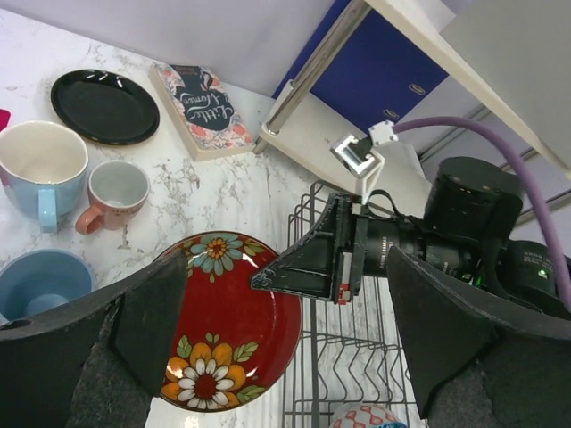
(1) How far back from the lens is the handled light-blue cup at pixel 40,169?
A: 43.6 cm
B: 29.1 cm
C: 65.4 cm
Solution: A
(2) What is the depth value of point 111,303?
A: 8.9 cm
B: 4.2 cm
Solution: A
(3) Depth to the salmon-pink mug at pixel 117,189, please.
A: 45.2 cm
B: 28.9 cm
Solution: A
(4) Need depth of point 357,208 from the camera.
A: 111.7 cm
B: 30.1 cm
C: 58.0 cm
D: 215.1 cm
Solution: B
